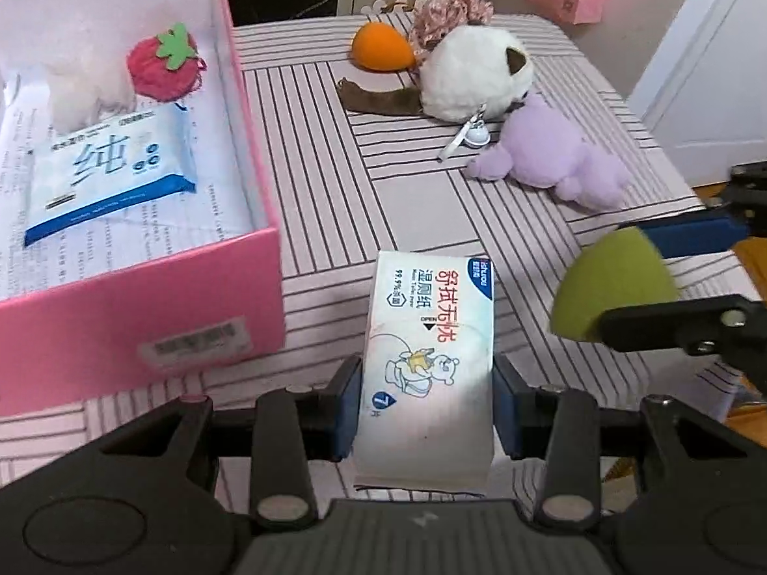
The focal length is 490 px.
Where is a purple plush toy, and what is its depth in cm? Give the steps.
Position in the image: (542, 147)
Edge pixels: (500, 133), (596, 210)
Apparent size = sqrt((596 - 500)^2 + (210 - 133)^2) = 123 px
True size ≈ 8.7 cm
Depth = focal length * true size / apparent size = 490 * 8.7 / 123 = 34.7 cm
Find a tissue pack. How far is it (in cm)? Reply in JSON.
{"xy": [119, 162], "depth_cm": 26.0}
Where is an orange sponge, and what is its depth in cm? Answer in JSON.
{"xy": [379, 48], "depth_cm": 36.2}
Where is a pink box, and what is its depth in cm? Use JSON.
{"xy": [105, 333], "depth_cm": 15.6}
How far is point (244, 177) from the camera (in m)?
0.26
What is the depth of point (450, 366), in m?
0.15
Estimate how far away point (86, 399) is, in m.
0.20
